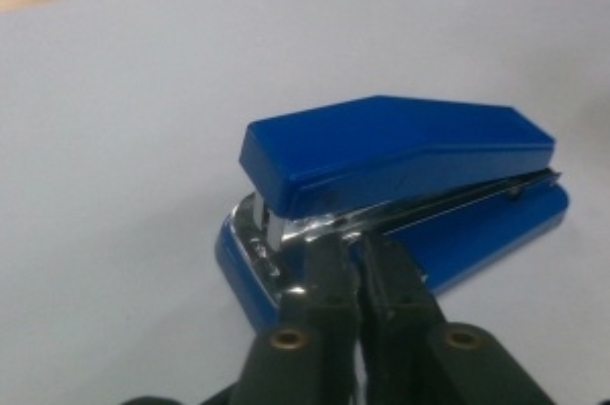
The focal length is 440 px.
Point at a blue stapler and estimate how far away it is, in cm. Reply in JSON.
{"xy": [422, 171], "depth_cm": 10.0}
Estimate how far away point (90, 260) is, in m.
0.142
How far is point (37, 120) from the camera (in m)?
0.181
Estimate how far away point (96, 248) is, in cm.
14.5
